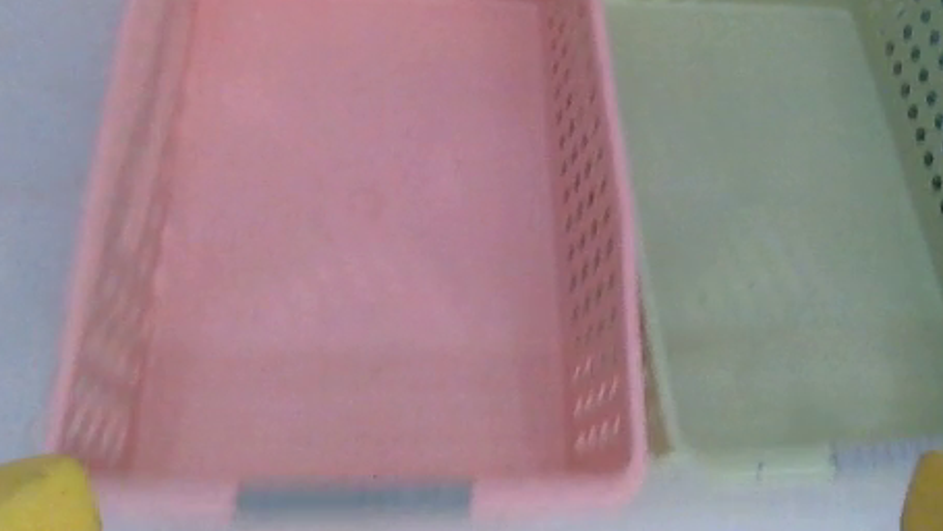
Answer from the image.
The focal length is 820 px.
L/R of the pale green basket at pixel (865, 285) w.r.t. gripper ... right
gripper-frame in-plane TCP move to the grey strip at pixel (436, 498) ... left 2.0 centimetres, down 14.3 centimetres
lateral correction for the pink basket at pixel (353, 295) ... left
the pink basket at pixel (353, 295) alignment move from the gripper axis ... left 6.6 centimetres, down 13.9 centimetres
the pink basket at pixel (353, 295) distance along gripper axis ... 25.7 centimetres
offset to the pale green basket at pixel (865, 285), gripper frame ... right 19.7 centimetres, down 15.9 centimetres, forward 29.9 centimetres
